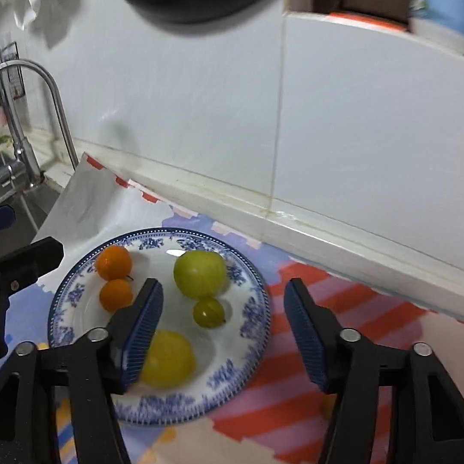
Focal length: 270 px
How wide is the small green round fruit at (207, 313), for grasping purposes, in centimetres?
Roughly 2.7 centimetres.
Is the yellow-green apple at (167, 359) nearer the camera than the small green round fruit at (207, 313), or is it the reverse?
The yellow-green apple.
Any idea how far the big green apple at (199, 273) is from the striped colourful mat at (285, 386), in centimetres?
Roughly 12.5 centimetres.
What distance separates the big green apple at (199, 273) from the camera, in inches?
Roughly 9.0 inches.
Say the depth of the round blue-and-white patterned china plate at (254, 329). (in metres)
Roughly 0.215 metres.
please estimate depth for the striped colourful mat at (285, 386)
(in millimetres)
Roughly 181 millimetres.
